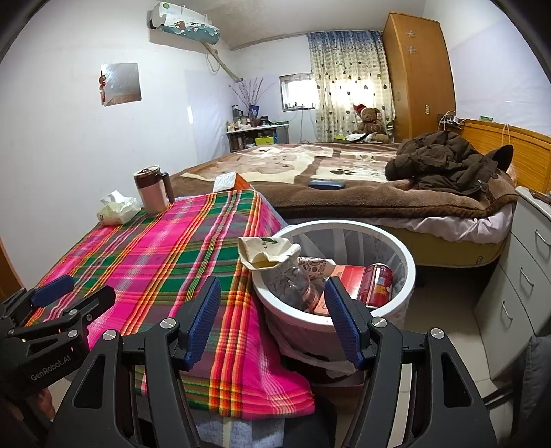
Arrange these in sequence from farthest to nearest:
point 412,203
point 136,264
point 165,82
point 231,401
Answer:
point 165,82
point 412,203
point 136,264
point 231,401

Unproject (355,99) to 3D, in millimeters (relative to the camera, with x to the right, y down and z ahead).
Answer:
(1057, -1613, 2133)

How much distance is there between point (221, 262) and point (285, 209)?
1.344 ft

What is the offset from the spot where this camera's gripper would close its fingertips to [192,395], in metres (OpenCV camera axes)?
(-0.071, 0.114, 0.010)

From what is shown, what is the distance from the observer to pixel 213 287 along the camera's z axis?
0.355 ft

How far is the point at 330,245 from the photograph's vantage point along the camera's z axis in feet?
1.326

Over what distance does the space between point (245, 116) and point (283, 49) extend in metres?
1.161

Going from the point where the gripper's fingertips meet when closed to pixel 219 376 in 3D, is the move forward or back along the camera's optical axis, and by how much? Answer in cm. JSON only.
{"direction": "forward", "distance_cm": 3.0}

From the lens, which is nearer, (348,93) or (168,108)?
(168,108)

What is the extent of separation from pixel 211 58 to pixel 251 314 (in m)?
2.922

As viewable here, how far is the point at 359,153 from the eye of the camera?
1.355 metres

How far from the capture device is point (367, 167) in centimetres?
103.2

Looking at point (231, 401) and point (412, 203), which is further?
point (412, 203)

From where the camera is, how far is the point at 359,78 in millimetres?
1969

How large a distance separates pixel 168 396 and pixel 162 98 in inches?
85.59

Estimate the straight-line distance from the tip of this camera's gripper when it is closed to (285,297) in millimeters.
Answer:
145

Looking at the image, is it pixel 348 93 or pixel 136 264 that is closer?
pixel 136 264

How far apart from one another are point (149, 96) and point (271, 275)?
1966 millimetres

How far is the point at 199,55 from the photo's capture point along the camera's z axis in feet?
5.791

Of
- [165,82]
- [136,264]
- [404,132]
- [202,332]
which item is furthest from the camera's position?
[404,132]

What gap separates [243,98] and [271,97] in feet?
1.367

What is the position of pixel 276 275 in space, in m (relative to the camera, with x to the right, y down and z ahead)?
(0.008, 0.058, 0.264)

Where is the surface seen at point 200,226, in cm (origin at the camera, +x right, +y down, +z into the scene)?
(-15.0, -0.5, 44.4)

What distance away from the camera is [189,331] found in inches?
2.92

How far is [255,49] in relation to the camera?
220.7 cm

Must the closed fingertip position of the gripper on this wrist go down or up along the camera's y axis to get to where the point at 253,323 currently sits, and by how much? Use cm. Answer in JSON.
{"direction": "down", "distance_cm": 7.2}

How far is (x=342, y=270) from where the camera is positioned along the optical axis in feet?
1.156
